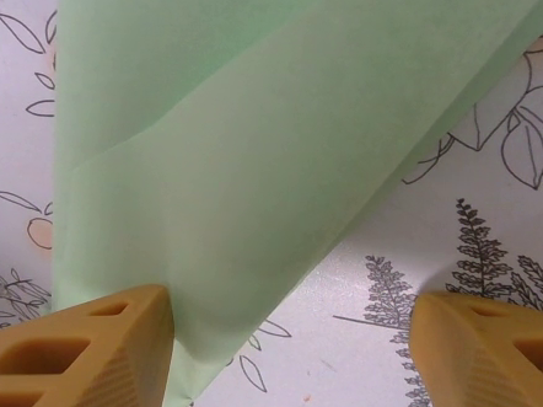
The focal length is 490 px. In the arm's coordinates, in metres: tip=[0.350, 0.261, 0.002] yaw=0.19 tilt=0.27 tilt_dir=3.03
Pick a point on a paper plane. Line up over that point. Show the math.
Paper plane: at (273, 84)
Where the gripper would land: (304, 301)
Gap right in the image ≈ -0.004 m
Gap up in the image ≈ 0.044 m
Image right, in the arm's axes = (cos(yaw), sin(yaw)) = (cos(0.19), sin(0.19)) = (0.982, 0.189)
Image up, in the arm's axes = (-sin(yaw), cos(yaw)) = (-0.189, 0.982)
Move = gap right × image right + gap up × image up = -0.004 × (0.982, 0.189) + 0.044 × (-0.189, 0.982) = (-0.012, 0.042) m
Goal = tip + move = (0.350, 0.261) + (-0.012, 0.042) = (0.338, 0.303) m
Length of the move = √((-0.012)² + 0.042²) = 0.044 m
Lined up to begin with (within 0.02 m)? 0.044 ≥ 0.02, so no
